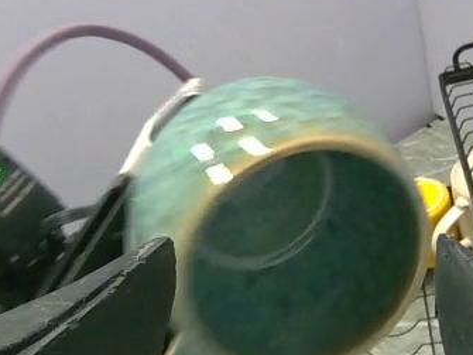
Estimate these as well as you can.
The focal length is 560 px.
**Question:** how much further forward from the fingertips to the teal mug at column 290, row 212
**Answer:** Around 0.057 m.

